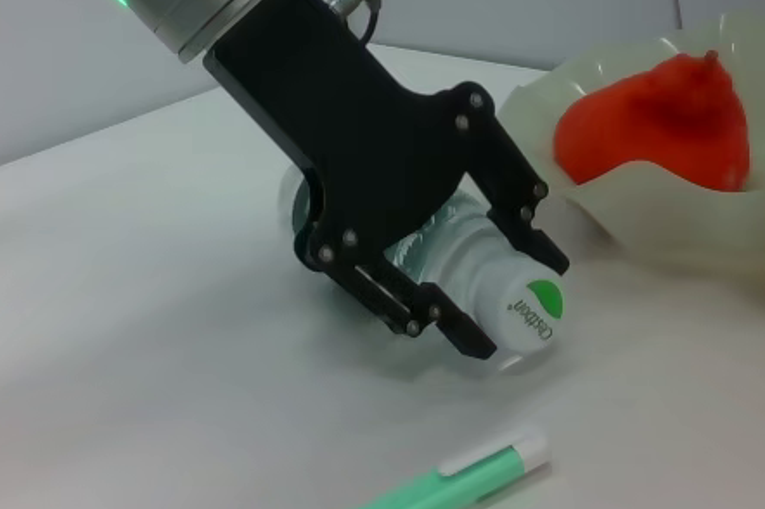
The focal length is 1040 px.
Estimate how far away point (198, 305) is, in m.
0.510
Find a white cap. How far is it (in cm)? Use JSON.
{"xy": [533, 309], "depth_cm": 37.0}
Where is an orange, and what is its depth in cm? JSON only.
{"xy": [663, 122], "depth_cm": 45.6}
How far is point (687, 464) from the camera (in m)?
0.325
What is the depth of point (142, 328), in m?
0.500
